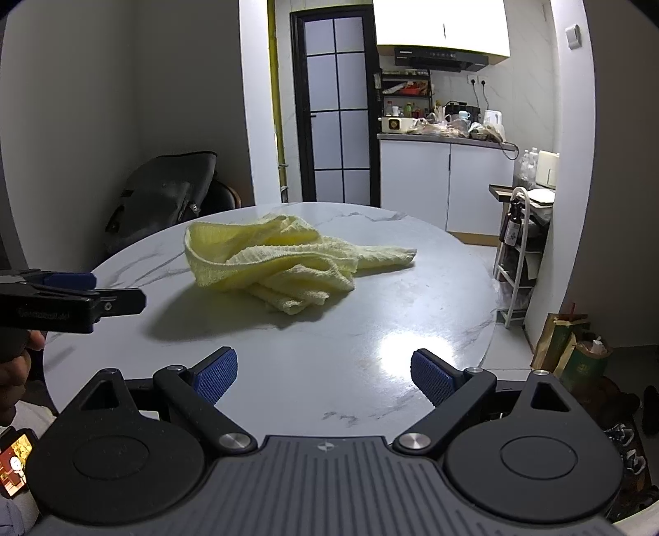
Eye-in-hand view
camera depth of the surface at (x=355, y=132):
93.3 inches
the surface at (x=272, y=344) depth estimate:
9.8 inches
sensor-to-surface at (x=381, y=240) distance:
17.2 inches
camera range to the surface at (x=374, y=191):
101.0 inches
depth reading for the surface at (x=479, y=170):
70.9 inches
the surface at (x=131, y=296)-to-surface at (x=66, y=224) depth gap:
19.5 inches
